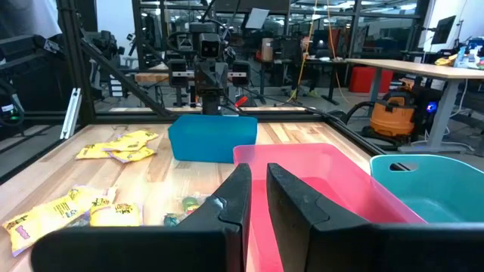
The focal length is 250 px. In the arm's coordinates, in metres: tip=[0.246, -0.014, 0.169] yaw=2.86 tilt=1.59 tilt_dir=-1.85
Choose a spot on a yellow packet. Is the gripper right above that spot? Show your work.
Yellow packet: at (113, 214)
Spot straight below the gripper: below the picture
Offset right in the picture ≈ -0.176 m
Offset up in the picture ≈ 0.176 m
Picture right, in the arm's axes = (cos(yaw), sin(yaw)) = (cos(2.86), sin(2.86)) = (-0.961, 0.278)
Picture up, in the arm's axes = (-sin(yaw), cos(yaw)) = (-0.278, -0.961)
Move = offset right × picture right + offset up × picture up = -0.176 × (-0.961, 0.278) + 0.176 × (-0.278, -0.961) = (0.120, -0.218) m
New position = tip + move = (0.246, -0.014) + (0.120, -0.218) = (0.366, -0.232) m
Distance to move = √(0.120² + (-0.218)²) = 0.249 m
Lined up (within 0.02 m)? 0.249 ≥ 0.02, so no
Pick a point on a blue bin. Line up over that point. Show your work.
Blue bin: at (206, 136)
Spot straight below the gripper: below the picture
Offset right in the picture ≈ -0.078 m
Offset up in the picture ≈ 0.370 m
Picture right, in the arm's axes = (cos(yaw), sin(yaw)) = (cos(2.86), sin(2.86)) = (-0.961, 0.278)
Picture up, in the arm's axes = (-sin(yaw), cos(yaw)) = (-0.278, -0.961)
Move = offset right × picture right + offset up × picture up = -0.078 × (-0.961, 0.278) + 0.370 × (-0.278, -0.961) = (-0.028, -0.377) m
New position = tip + move = (0.246, -0.014) + (-0.028, -0.377) = (0.218, -0.391) m
Distance to move = √((-0.028)² + (-0.377)²) = 0.378 m
Lined up before the move (within 0.02 m)? 0.378 ≥ 0.02, so no
